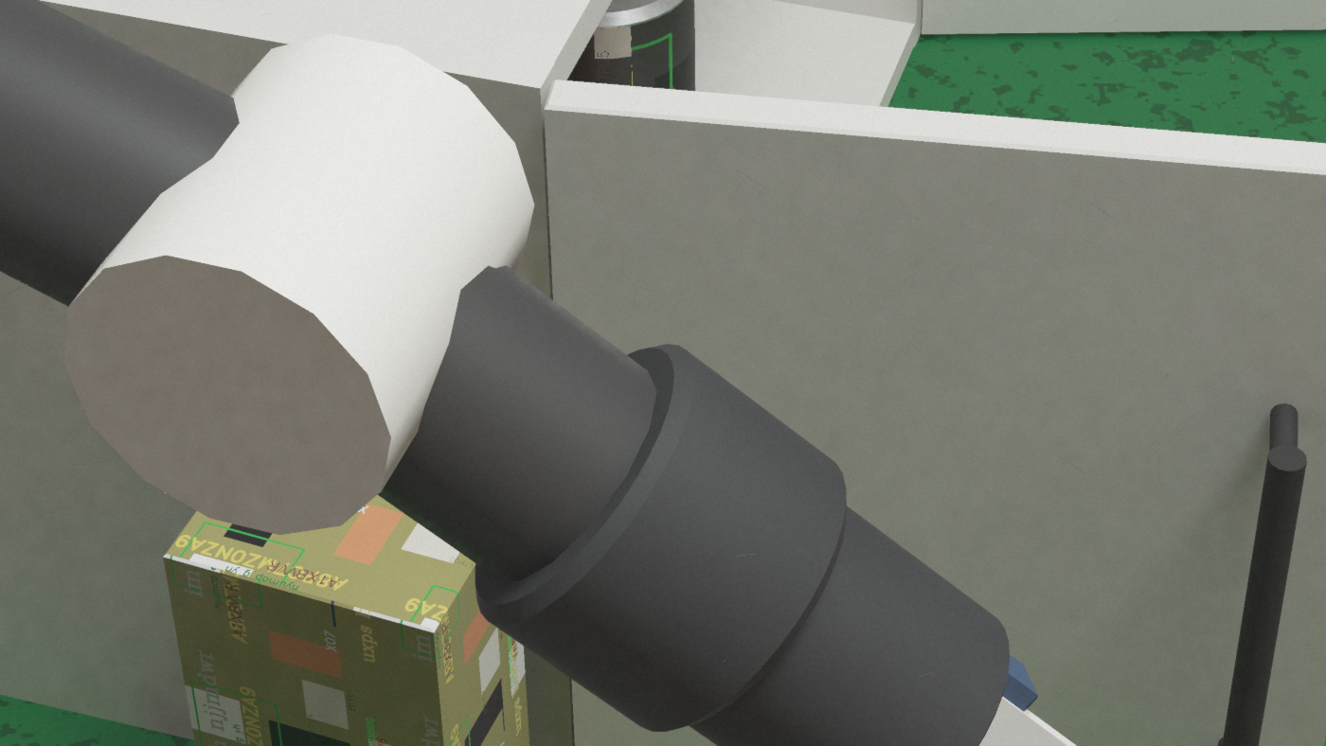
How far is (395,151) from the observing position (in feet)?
1.964

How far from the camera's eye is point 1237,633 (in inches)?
37.74

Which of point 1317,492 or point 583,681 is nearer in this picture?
point 583,681

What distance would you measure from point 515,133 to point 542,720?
0.821ft

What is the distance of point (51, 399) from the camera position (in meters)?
1.021

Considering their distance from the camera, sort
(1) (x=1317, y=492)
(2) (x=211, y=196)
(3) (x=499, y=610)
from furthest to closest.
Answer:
(1) (x=1317, y=492) → (3) (x=499, y=610) → (2) (x=211, y=196)

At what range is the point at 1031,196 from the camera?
0.859m

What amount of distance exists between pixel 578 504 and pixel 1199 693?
1.370ft

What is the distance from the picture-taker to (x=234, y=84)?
2.971ft

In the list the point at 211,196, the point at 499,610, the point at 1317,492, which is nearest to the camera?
the point at 211,196

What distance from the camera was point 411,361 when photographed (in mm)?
586

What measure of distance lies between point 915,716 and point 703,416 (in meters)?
0.080

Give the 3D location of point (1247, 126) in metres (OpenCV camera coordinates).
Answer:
(0.263, -0.111, 1.386)

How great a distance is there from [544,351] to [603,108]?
263 mm

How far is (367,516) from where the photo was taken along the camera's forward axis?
0.955 meters

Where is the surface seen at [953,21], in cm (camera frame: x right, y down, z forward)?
(13.5, -16.4, 143.3)

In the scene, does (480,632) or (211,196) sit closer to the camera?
(211,196)

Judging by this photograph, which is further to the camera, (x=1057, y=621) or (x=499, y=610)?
(x=1057, y=621)

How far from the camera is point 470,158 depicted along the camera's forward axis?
0.611 metres

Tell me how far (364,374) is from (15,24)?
0.108 meters

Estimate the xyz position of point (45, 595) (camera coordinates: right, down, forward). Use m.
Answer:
(-0.218, 0.079, 1.089)

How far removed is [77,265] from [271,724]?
1.311ft

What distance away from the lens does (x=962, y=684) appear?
2.120 ft
